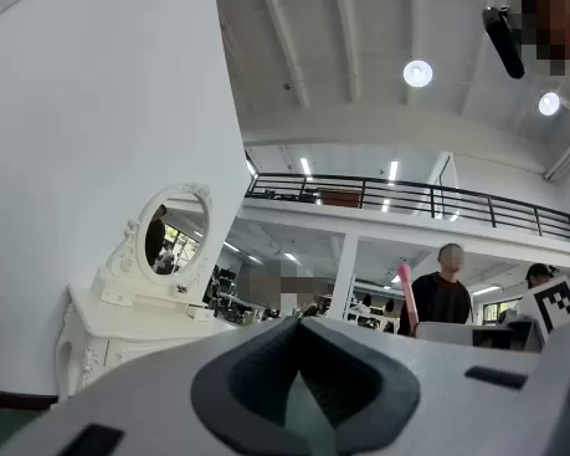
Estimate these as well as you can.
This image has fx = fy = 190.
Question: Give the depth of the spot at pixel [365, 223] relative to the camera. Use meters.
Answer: 3.105 m.

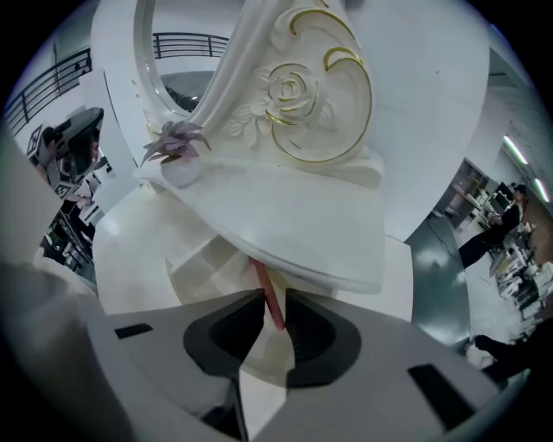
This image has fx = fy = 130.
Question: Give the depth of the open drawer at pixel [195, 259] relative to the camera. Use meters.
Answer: 0.127 m.

